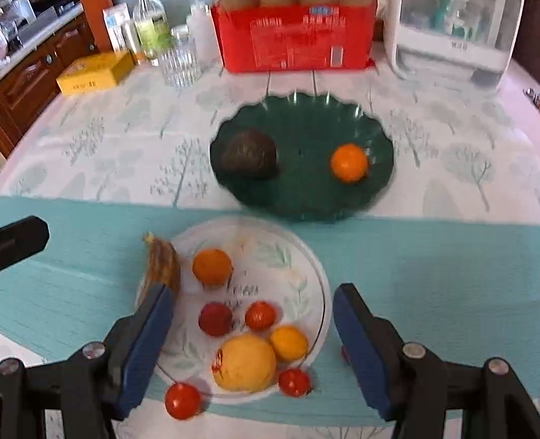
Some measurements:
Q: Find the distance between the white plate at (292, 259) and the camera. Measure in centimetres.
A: 33.1 centimetres
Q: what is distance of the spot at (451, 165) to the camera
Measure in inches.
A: 15.4 inches
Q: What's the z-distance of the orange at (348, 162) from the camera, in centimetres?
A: 35.7 centimetres
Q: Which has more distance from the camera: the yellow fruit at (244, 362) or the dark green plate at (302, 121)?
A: The dark green plate
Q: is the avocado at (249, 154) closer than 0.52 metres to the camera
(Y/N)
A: Y
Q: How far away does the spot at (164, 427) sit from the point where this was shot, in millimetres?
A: 234 millimetres
